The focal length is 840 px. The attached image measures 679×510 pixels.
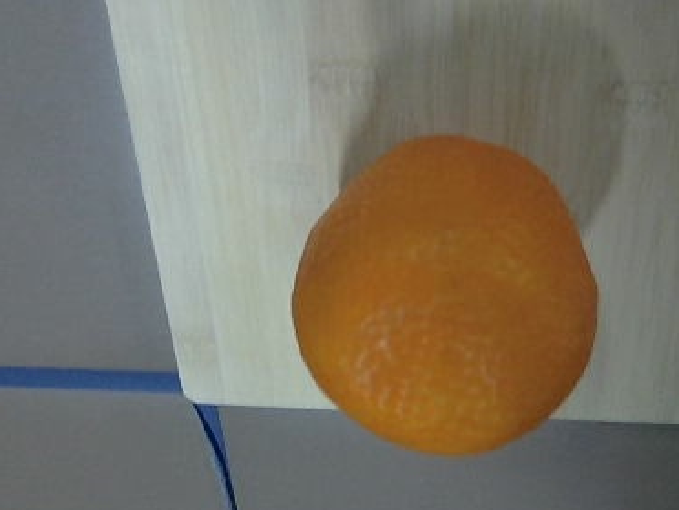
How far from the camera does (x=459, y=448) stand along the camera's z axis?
0.517 feet

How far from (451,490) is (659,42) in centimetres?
16.2

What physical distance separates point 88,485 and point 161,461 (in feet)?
0.10

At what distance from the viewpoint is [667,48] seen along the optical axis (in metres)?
0.18

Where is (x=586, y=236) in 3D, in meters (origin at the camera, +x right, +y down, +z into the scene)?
(0.060, -0.004, 0.203)

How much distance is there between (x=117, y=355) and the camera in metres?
0.27

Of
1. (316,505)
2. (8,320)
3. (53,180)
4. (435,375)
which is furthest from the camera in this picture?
(316,505)

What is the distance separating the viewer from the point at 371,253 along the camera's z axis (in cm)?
16.1

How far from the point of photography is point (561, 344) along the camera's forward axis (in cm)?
15.7

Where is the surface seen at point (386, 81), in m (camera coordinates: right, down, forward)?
(0.011, -0.039, 0.190)

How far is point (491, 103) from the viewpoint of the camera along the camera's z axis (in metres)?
0.19

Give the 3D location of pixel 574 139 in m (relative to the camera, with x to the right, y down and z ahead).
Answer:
(0.054, -0.026, 0.191)

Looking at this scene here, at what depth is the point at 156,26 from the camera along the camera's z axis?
191 millimetres

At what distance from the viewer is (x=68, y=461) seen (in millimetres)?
296

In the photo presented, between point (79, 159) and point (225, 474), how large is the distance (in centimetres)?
11.9

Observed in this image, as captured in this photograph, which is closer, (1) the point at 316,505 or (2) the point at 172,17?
(2) the point at 172,17

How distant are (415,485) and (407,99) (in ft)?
0.47

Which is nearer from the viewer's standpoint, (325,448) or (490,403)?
(490,403)

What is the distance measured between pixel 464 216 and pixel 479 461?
0.13 meters

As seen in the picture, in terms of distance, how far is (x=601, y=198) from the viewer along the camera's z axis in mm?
197

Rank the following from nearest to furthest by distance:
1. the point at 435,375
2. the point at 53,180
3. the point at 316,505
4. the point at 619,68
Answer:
the point at 435,375, the point at 619,68, the point at 53,180, the point at 316,505

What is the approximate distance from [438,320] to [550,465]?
135 mm

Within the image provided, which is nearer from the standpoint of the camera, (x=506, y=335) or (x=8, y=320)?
(x=506, y=335)
